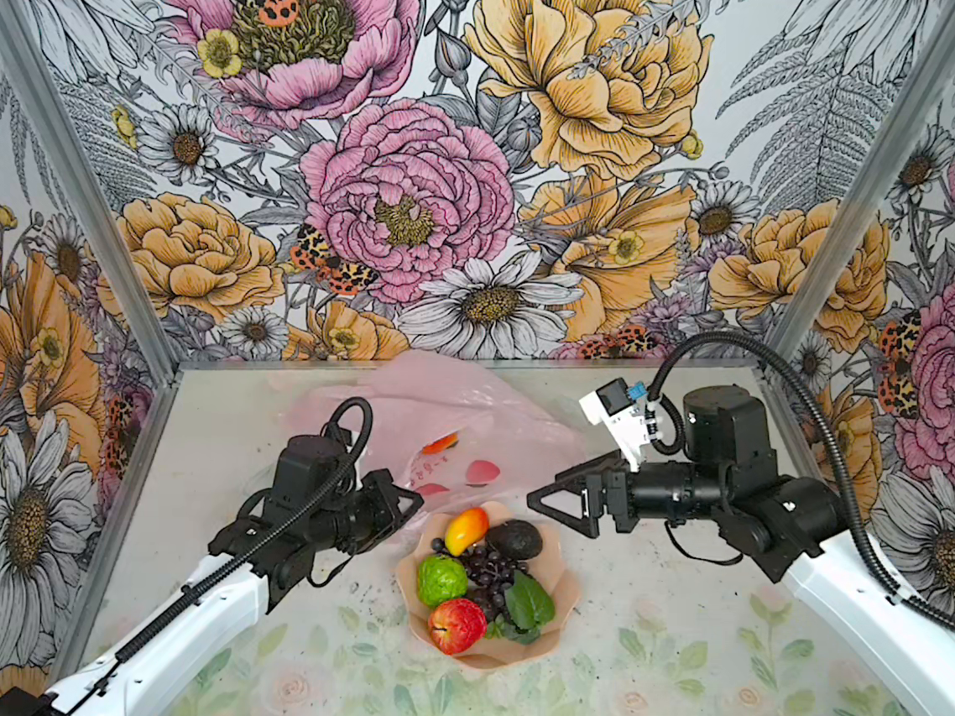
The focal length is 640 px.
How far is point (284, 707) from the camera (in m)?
0.835
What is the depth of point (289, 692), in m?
0.849
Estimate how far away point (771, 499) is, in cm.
52.6
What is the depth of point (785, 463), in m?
1.109
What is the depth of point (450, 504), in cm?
98.0
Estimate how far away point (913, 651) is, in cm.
44.4
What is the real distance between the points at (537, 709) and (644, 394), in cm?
45.6
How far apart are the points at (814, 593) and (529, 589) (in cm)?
41.3
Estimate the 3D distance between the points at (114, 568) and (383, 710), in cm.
47.0
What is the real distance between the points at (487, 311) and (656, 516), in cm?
65.5
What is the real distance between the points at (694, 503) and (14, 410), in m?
0.844
